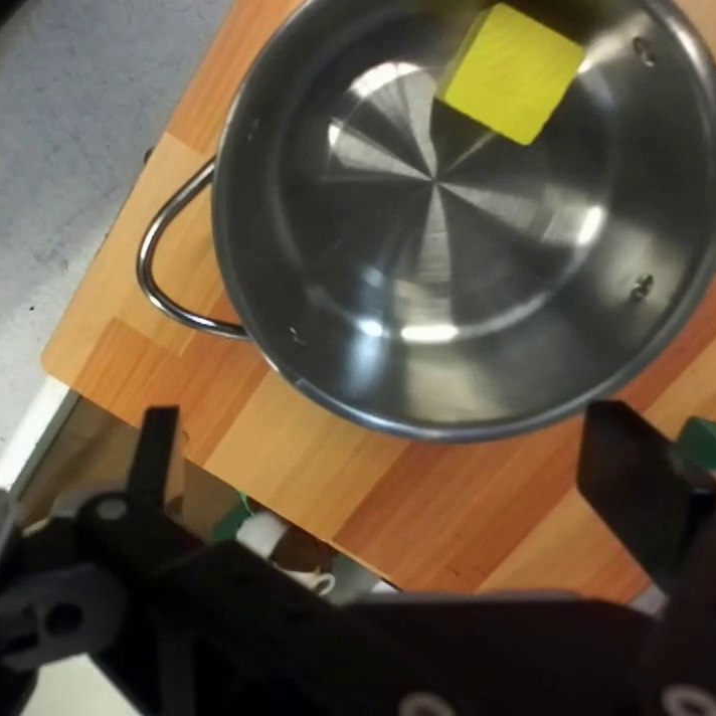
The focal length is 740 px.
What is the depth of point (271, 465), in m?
0.311
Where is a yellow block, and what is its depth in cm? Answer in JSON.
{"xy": [514, 68], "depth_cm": 21.6}
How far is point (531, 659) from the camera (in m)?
0.085
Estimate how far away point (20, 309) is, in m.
0.936
